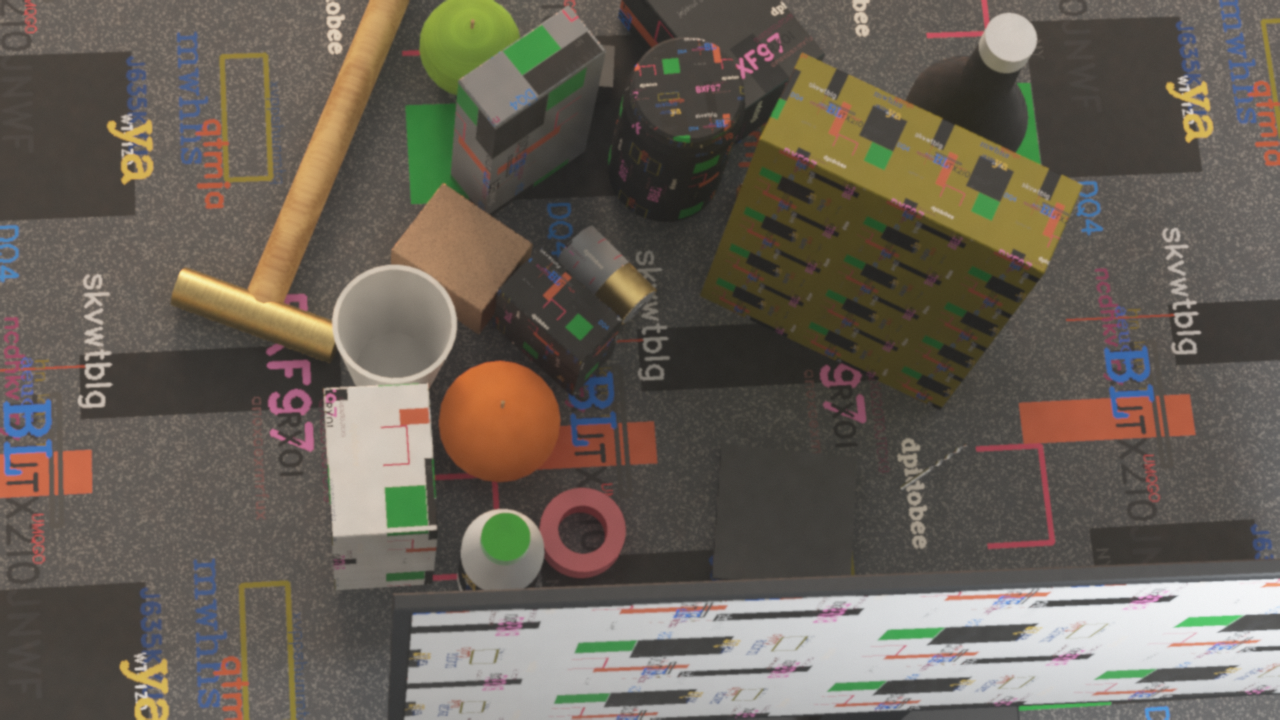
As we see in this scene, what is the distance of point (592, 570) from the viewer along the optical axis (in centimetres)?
168.1

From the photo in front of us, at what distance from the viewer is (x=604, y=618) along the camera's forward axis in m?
1.227

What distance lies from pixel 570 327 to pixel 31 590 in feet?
1.244

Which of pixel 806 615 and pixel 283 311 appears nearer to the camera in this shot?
pixel 806 615

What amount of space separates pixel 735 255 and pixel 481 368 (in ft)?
0.580

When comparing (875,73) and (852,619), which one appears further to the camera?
(875,73)

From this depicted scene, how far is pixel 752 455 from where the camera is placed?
1.728 metres

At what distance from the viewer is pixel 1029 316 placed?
1781 mm

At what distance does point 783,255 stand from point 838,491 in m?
0.184

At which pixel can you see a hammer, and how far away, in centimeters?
(301, 209), 172.5 centimeters

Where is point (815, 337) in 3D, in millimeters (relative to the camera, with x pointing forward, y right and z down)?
(1735, 116, -15)

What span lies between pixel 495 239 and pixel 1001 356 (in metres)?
0.352

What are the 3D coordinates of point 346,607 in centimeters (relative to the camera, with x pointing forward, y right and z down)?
(167.8, -18.7, 15.8)

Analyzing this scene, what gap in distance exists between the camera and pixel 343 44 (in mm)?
1789

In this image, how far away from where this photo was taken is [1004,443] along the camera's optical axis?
5.751 ft

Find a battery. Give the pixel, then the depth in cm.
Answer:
(606,273), 172.6 cm

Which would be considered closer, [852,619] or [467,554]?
[852,619]

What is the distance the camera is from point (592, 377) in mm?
1738

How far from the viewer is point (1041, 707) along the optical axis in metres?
1.703
